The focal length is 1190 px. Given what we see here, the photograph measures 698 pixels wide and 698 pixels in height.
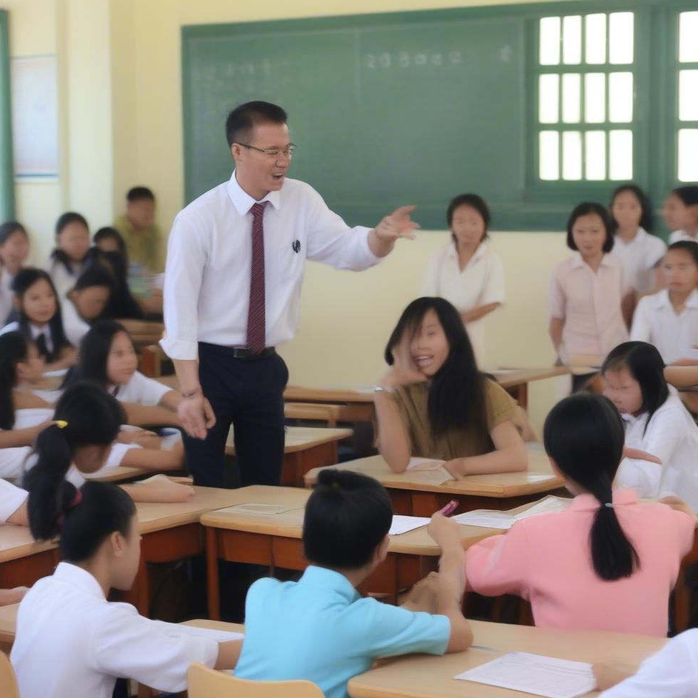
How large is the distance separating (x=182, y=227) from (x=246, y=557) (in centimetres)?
105

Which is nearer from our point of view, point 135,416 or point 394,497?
point 394,497

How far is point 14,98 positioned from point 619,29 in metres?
3.75

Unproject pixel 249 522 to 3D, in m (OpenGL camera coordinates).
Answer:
(-0.26, -0.45, -3.12)

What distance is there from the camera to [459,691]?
1.95m

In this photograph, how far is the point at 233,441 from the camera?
4260mm

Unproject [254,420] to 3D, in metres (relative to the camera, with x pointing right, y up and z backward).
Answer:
(-0.30, -0.22, -3.74)

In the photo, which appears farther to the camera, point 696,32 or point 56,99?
point 56,99

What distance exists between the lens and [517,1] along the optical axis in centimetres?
663

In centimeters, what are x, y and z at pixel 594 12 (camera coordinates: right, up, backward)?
(134, 183, -649)

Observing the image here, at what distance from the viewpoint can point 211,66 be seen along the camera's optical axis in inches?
297

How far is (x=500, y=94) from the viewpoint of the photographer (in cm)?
671

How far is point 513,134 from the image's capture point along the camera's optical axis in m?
6.72

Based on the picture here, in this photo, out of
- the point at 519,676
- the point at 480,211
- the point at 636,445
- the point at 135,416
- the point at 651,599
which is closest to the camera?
the point at 519,676

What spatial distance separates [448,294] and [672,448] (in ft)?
9.68

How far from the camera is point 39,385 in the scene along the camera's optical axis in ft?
15.7

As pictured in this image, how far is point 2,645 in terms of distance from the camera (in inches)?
97.4

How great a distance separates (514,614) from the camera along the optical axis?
3.28 meters

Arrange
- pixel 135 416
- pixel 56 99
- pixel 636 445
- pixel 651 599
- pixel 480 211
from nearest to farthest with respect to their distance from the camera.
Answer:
pixel 651 599 < pixel 636 445 < pixel 135 416 < pixel 480 211 < pixel 56 99

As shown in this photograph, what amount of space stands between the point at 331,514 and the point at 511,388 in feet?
12.5

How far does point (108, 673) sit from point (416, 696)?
2.05ft

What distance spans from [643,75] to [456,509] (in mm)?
3718

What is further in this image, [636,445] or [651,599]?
[636,445]
